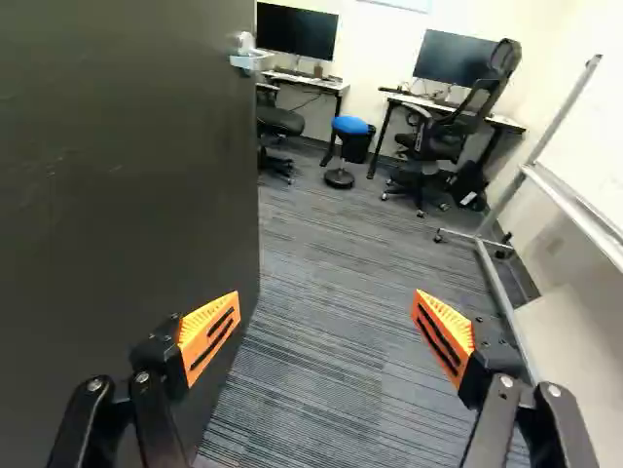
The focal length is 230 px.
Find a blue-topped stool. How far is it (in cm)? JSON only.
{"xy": [350, 125], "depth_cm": 187.0}
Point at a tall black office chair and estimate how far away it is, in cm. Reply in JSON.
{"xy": [477, 97], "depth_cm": 158.2}
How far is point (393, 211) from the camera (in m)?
2.067
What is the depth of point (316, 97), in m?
2.685
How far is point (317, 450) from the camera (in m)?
0.764
